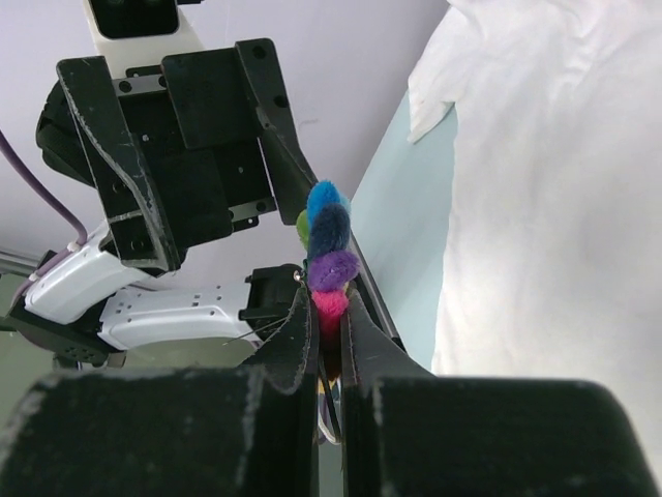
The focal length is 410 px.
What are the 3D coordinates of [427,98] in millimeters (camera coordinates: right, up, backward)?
(125, 206, -546)

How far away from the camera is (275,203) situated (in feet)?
0.796

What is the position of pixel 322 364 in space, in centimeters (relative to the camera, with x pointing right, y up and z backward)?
(-0.3, -2.8, -10.1)

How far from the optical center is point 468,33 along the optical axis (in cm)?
49.8

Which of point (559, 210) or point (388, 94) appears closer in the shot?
point (559, 210)

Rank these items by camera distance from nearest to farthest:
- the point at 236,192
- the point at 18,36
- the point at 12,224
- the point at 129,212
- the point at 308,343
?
the point at 308,343, the point at 129,212, the point at 236,192, the point at 18,36, the point at 12,224

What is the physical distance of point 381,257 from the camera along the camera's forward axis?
0.545 meters

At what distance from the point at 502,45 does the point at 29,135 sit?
26.08 inches

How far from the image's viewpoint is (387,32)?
2.046 ft

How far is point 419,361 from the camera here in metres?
0.394

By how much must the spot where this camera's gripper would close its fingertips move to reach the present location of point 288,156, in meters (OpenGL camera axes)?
(-0.021, 0.062, -0.043)

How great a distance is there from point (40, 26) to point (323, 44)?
0.381 m

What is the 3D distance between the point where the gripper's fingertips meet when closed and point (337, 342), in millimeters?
44

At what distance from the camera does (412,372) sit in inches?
3.00

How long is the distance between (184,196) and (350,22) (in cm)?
52.4

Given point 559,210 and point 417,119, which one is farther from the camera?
point 417,119

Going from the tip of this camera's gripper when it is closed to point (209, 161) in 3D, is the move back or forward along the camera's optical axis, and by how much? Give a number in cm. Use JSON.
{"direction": "forward", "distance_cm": 6.4}

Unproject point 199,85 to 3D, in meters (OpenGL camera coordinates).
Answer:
(-0.071, 0.086, -0.210)

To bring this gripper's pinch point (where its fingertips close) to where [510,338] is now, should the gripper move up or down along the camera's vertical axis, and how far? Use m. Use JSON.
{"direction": "down", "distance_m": 0.048}

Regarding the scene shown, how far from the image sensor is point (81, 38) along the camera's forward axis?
542 mm

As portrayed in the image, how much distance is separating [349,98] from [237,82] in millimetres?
483

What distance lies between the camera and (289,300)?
436mm

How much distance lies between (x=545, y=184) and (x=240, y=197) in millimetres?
234

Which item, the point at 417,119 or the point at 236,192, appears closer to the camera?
the point at 236,192

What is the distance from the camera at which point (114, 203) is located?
19.2cm

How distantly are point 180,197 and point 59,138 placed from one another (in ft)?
0.399

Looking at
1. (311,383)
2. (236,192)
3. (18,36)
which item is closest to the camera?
(311,383)
